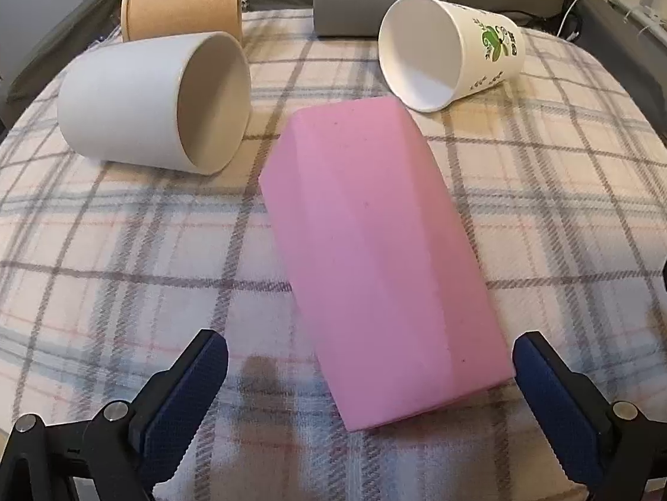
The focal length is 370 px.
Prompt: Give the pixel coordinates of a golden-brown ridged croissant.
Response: golden-brown ridged croissant not visible

Prompt: In this picture, how far from the camera is the white cup at pixel (152, 101), in centimeters?
Response: 12.8

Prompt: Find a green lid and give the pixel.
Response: not in frame

Prompt: Locate a plaid blanket and estimate the distance from the camera (centimeters).
Response: (561, 157), 20.2 centimeters

Prompt: How wide is the pink foam block at pixel (377, 241), so I know how far to open the claw, in centimeters?
Response: 5.9

